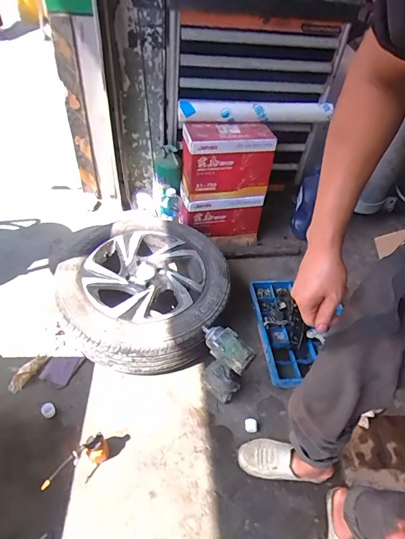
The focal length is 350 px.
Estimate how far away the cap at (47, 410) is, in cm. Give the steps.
Opposite edges: (48, 402), (48, 419)
Actual size ≈ 5.4 cm
Size in the image = 419 − 402 = 17 px
Depth = focal length × actual size ÷ size in the image = 350 × 5.4 ÷ 17 = 111.2 cm
